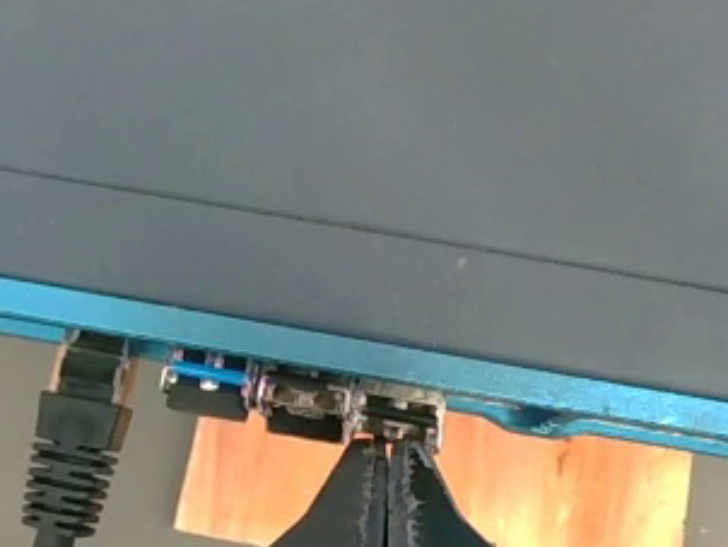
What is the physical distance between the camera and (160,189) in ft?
0.454

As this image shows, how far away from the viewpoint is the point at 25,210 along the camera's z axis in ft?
0.451

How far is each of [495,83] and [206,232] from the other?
4.8 cm

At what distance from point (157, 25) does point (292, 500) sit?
297 millimetres

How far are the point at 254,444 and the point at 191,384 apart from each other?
0.920 feet

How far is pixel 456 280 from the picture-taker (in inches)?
5.32

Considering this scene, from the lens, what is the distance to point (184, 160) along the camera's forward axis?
14.0cm

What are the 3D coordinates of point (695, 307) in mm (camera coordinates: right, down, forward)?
(48, 5, 134)

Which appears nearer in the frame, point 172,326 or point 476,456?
point 172,326

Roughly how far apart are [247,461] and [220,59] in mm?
294

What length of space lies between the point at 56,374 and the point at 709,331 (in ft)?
0.337

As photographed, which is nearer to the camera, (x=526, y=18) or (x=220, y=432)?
(x=526, y=18)

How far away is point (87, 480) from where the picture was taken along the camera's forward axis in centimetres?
15.1

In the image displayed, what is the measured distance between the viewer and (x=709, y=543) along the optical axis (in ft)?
1.381

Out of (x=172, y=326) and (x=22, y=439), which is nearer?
(x=172, y=326)

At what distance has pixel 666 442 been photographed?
165mm

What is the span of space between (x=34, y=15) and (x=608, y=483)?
342 mm

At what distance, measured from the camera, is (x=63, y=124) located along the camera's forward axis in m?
0.141

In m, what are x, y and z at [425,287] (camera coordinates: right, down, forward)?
(0.009, 0.002, 0.135)

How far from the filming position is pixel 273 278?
135 millimetres

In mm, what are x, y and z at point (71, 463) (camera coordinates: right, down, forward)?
(-47, 31, 150)
